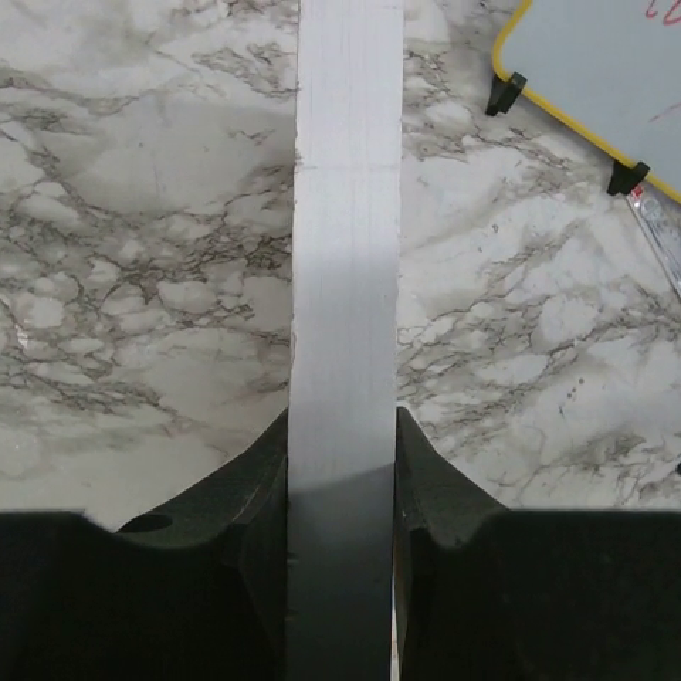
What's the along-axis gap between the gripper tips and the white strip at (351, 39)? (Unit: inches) roughly 1.3in
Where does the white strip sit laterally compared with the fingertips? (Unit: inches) right by 0.1in
